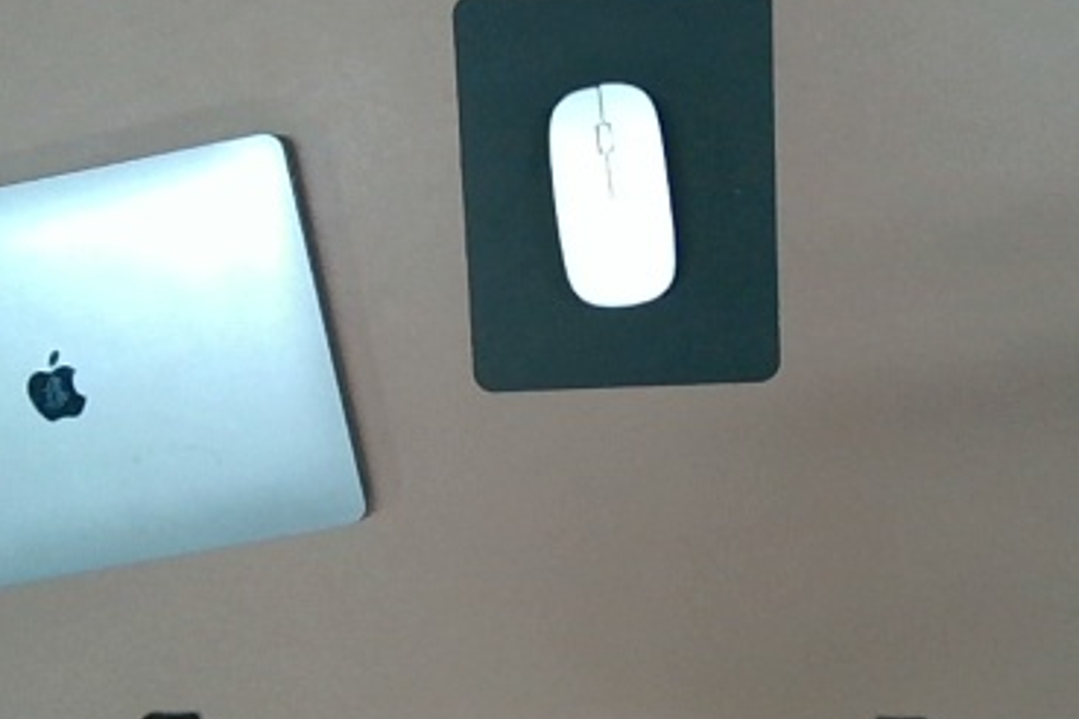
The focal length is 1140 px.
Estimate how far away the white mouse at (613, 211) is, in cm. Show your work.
True size ~ 11.1 cm
Opposite edges: (598, 86), (625, 304)
Size in pixels = sqrt((625 - 598)**2 + (304 - 86)**2) = 220 px
Depth = focal length * true size / size in pixels = 1140 * 11.1 / 220 = 57.5 cm
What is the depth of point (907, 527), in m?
0.625
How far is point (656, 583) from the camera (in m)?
0.630
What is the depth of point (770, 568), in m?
0.629
